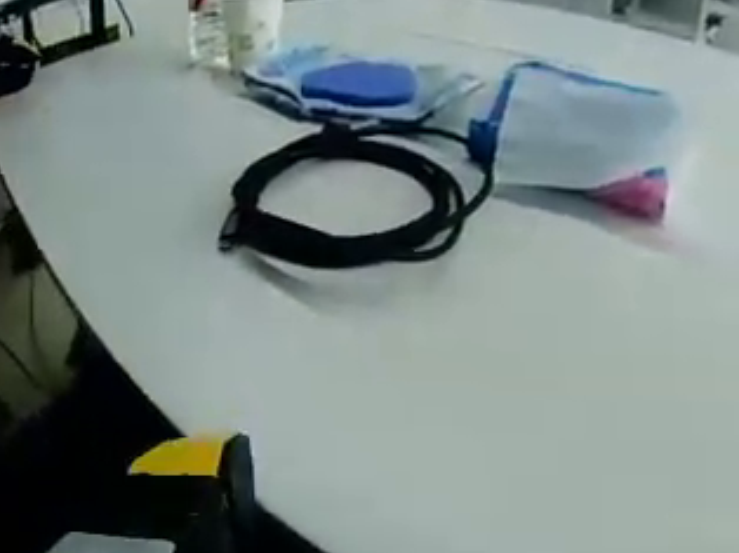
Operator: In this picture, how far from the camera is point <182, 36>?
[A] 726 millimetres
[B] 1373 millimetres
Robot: A
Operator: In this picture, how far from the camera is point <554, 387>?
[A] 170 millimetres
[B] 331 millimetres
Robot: A
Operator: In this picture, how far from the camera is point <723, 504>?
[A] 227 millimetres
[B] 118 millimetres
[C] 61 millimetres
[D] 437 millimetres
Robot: B
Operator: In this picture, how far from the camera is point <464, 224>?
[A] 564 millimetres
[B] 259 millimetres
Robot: B
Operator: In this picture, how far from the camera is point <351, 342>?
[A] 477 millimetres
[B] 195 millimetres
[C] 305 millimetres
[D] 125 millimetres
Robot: B
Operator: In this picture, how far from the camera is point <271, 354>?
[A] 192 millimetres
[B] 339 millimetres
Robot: A
